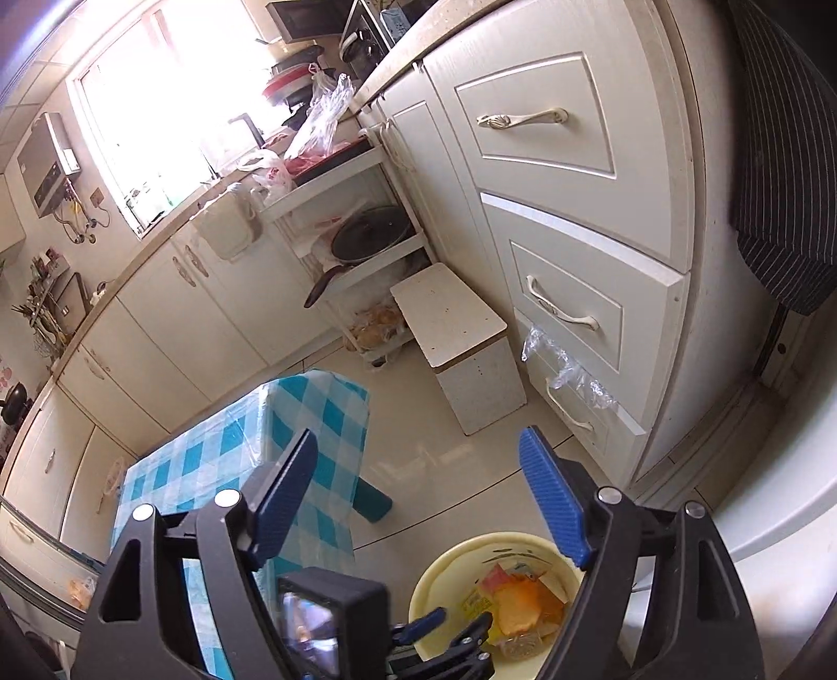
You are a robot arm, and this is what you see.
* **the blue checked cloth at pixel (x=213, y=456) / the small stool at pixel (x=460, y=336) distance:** 48.9 cm.
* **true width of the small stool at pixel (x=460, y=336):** 16.5 cm.
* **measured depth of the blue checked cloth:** 39.0 cm.
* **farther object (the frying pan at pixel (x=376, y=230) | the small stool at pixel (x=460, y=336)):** The frying pan.
